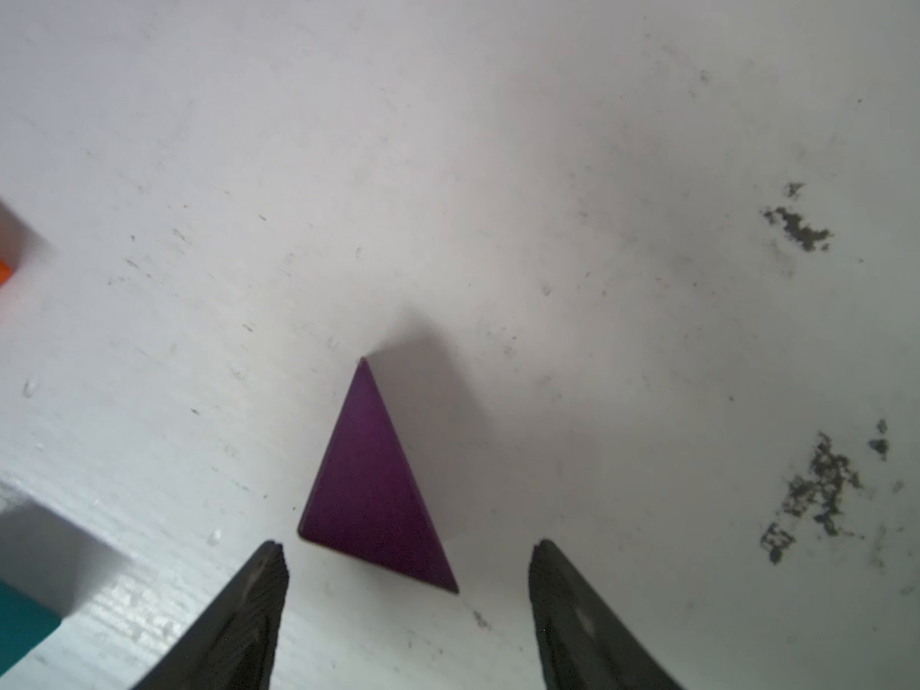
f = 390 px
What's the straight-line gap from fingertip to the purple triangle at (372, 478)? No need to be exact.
roughly 2 cm
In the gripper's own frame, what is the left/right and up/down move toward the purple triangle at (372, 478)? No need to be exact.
left by 1 cm / up by 2 cm
